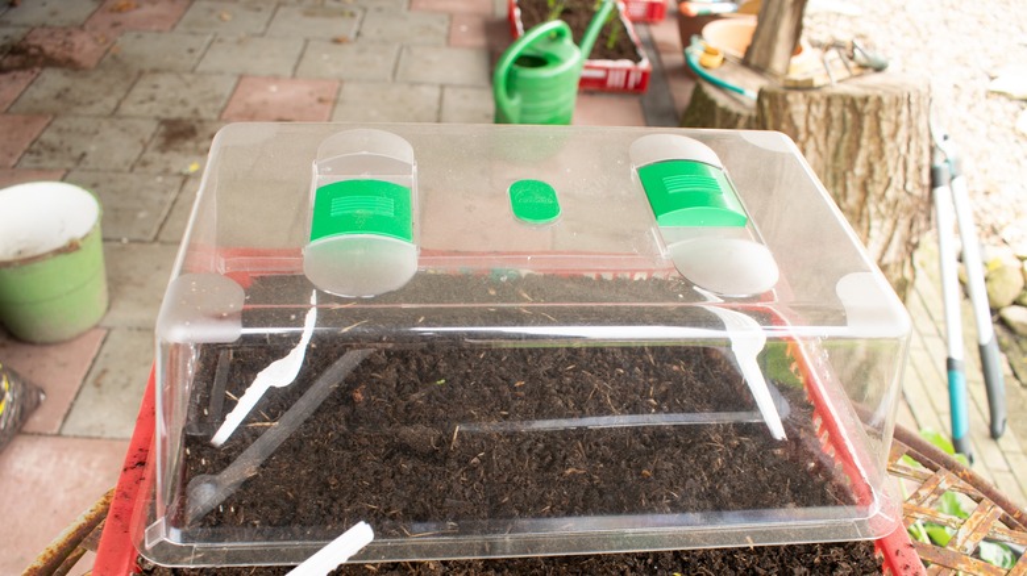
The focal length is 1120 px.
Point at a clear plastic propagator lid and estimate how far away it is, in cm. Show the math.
Position in the image: (515, 350)
Edge pixels: (162, 350), (905, 345)
Span in the image = √((905 − 162)² + (350 − 345)²) = 743 px
Actual span ≈ 60.2 cm
Distance from the camera = focal length × actual span / span in the image = 1120 × 60.2 / 743 = 90.7 cm
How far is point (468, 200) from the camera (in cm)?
98.7
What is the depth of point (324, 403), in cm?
89.9
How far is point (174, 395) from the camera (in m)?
0.879
